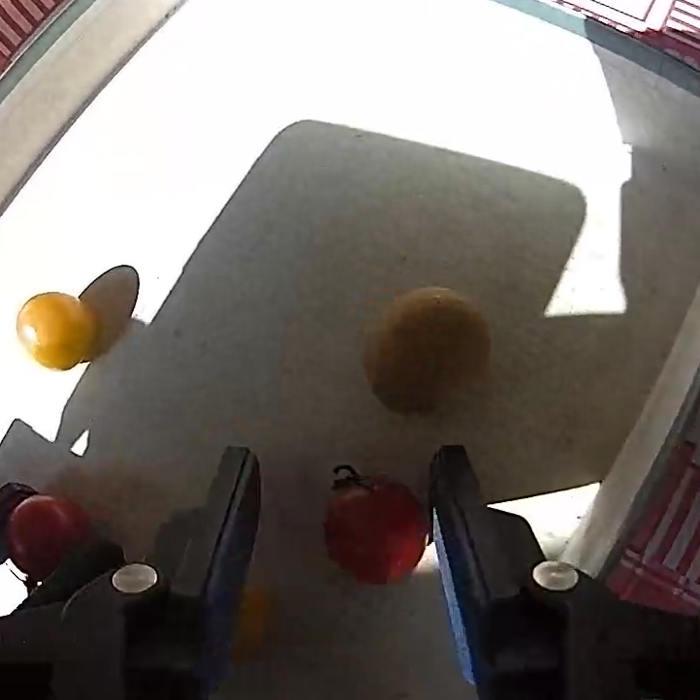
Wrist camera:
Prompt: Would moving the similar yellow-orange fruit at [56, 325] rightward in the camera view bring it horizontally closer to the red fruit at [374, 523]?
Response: yes

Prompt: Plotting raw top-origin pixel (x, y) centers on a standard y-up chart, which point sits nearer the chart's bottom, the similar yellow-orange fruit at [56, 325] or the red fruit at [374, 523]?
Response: the similar yellow-orange fruit

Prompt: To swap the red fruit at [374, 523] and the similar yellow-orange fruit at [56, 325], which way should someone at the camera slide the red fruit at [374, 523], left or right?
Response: left

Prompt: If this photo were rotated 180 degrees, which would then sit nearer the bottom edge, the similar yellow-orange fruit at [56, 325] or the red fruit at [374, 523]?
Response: the similar yellow-orange fruit

